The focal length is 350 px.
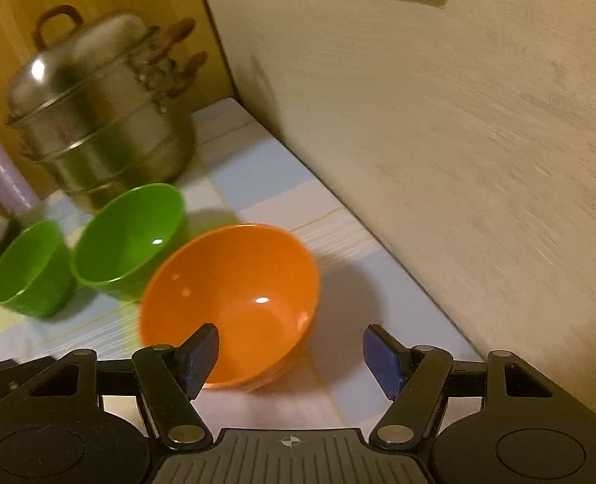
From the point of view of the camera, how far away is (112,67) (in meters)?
0.365

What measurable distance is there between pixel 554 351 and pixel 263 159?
0.449 m

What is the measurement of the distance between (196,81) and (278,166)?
337 mm

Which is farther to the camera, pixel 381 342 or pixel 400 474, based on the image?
pixel 381 342

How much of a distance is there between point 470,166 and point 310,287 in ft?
0.460

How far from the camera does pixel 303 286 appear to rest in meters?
0.276

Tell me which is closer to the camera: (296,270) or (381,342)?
(381,342)

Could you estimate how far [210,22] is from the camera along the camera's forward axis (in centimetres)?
59.8

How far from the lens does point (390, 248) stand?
359 millimetres

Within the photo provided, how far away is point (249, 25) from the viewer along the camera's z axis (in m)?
0.432

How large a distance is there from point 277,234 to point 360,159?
113 millimetres

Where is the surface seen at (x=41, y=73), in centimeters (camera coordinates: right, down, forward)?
(-33.4, -22.3, 33.4)

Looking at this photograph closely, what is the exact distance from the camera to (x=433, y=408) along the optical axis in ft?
0.211

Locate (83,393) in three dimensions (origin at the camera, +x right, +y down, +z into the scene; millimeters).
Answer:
(-46, 33, 61)

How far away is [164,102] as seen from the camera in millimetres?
448

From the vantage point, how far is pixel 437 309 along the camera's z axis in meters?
0.295

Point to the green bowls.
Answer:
[34,272]

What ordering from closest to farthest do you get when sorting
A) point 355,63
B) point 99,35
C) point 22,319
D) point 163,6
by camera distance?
point 355,63 → point 99,35 → point 22,319 → point 163,6

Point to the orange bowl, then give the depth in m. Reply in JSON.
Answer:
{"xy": [234, 298], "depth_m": 0.330}
